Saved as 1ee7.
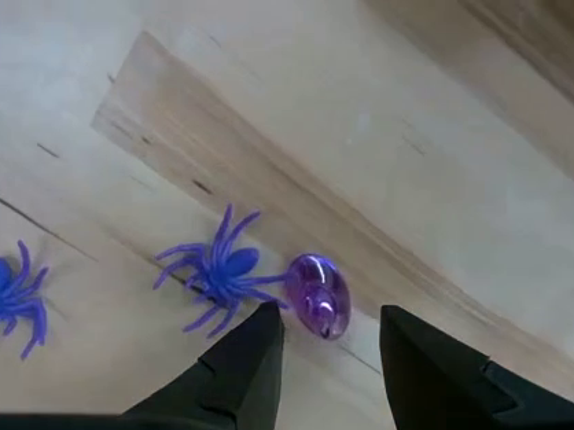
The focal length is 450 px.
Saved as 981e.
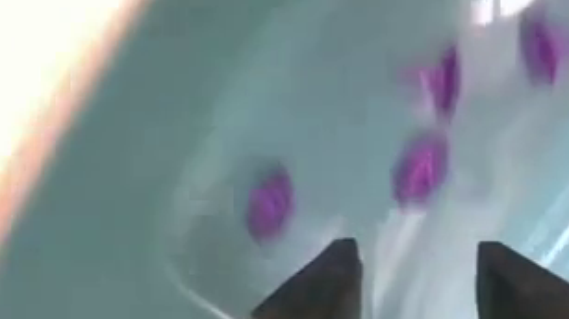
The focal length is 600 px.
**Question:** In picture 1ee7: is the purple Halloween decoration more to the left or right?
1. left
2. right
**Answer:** 1.

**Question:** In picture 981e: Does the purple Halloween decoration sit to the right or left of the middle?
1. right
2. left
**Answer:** 1.

